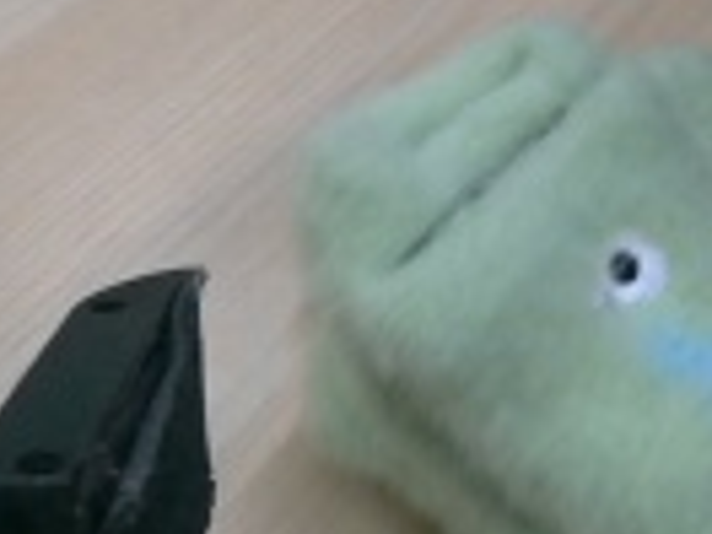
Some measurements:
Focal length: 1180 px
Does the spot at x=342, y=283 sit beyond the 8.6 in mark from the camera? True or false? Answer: false
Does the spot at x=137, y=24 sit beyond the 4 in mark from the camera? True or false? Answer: true
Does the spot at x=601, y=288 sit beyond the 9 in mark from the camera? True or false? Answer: false
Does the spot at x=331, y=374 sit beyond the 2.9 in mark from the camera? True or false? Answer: true
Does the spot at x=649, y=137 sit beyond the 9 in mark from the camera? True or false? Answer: false
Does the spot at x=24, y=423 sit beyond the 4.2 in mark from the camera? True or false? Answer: false
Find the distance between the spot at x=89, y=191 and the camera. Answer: 8.1 in
